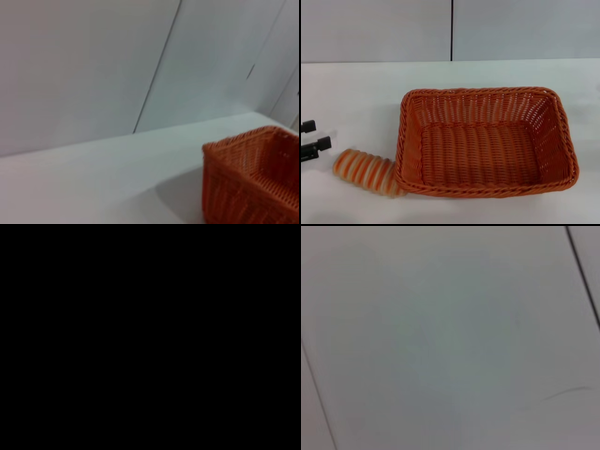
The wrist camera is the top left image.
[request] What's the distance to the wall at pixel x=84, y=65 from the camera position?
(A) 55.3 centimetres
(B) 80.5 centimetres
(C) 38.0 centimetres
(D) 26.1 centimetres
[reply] (C)
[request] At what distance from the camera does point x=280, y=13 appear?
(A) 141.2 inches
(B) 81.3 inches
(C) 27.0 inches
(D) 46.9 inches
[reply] (C)
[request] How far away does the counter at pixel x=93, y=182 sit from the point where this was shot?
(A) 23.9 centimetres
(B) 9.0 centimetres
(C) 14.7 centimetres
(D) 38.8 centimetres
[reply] (D)
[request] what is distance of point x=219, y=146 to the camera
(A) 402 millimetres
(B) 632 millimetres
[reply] (A)
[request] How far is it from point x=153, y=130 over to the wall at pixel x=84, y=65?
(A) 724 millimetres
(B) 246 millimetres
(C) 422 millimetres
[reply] (B)
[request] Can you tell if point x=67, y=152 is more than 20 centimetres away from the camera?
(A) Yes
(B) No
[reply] (A)
